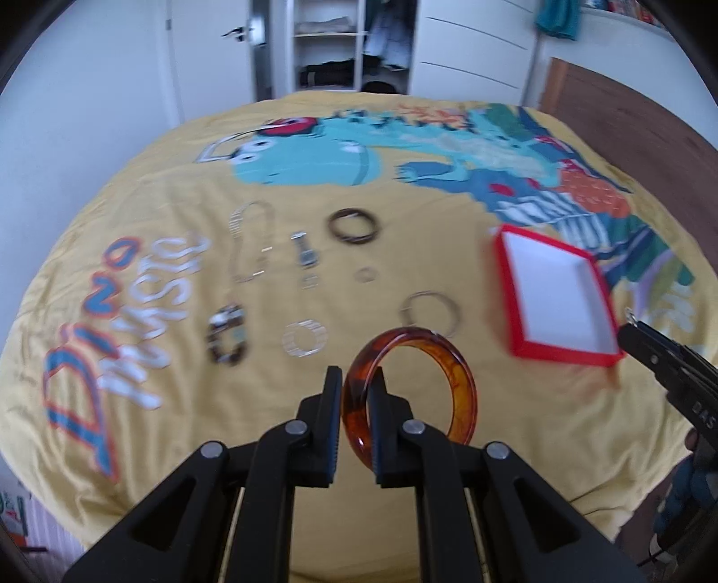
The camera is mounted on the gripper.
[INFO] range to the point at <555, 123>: 27.7 inches
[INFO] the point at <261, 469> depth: 2.2 inches
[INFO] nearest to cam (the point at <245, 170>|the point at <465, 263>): The point at <465, 263>
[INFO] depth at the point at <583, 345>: 11.6 inches
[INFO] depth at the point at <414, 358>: 11.0 inches
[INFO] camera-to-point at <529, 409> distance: 9.4 inches
